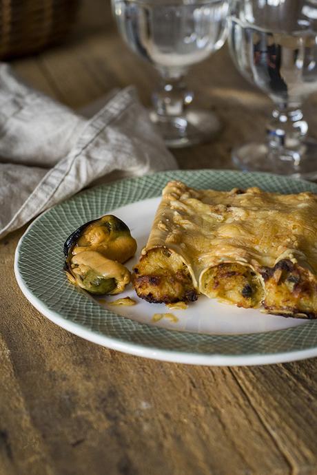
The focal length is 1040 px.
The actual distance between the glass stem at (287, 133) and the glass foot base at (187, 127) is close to 95 millimeters.
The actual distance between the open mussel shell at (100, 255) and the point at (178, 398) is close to 108 millimeters.
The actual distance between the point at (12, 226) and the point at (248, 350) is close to 210 millimeters.
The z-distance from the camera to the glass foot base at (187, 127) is 894 millimeters.
